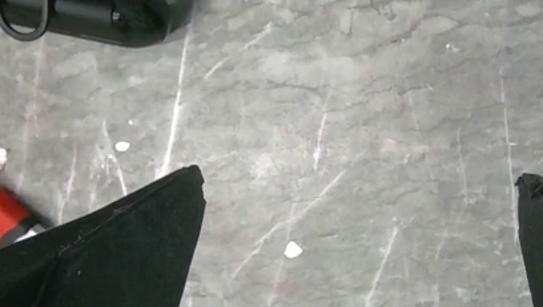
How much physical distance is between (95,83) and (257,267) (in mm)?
130

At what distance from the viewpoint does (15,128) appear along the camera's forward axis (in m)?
0.345

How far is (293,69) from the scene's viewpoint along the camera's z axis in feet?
0.916

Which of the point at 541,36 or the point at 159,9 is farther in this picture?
the point at 159,9

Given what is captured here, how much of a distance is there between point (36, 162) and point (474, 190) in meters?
0.240

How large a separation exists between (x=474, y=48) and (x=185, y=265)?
165 mm

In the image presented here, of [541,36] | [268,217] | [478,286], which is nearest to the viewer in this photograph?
[541,36]

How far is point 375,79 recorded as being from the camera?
267 mm

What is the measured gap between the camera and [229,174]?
0.312 m

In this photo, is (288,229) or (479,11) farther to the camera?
(288,229)

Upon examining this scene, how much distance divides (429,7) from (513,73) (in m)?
0.049

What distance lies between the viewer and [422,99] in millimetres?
263

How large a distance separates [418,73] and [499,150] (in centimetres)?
5.3

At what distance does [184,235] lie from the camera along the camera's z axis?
14.6cm

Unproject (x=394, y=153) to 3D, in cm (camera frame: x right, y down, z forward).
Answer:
(6.0, 0.0, 27.8)

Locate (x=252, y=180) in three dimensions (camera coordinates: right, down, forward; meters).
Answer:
(-0.009, 0.013, 0.309)

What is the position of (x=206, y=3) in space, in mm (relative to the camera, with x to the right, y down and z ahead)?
(-30, -72, 281)

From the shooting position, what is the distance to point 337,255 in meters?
0.309

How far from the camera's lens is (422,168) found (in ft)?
0.905

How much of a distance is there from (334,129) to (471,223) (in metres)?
0.083

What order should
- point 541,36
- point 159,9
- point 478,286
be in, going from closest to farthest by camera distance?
1. point 541,36
2. point 159,9
3. point 478,286

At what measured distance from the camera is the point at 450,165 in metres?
0.271

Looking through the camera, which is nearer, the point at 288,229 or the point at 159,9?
the point at 159,9
